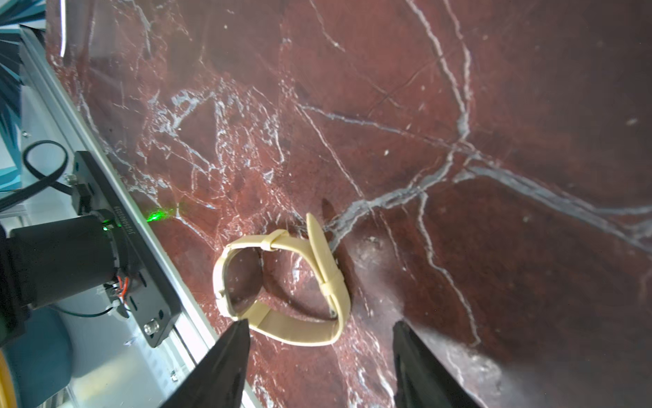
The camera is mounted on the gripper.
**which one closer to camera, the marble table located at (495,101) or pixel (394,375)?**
the marble table located at (495,101)

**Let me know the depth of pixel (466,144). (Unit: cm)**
~8.6 centimetres

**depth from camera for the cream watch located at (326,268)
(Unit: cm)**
~10.7 centimetres

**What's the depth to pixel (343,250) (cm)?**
~11.7 centimetres

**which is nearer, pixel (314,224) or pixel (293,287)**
pixel (314,224)

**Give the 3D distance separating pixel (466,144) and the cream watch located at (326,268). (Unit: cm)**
~7.1 centimetres

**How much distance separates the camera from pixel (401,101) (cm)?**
~9.3 centimetres

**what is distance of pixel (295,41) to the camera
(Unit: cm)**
~10.9 centimetres

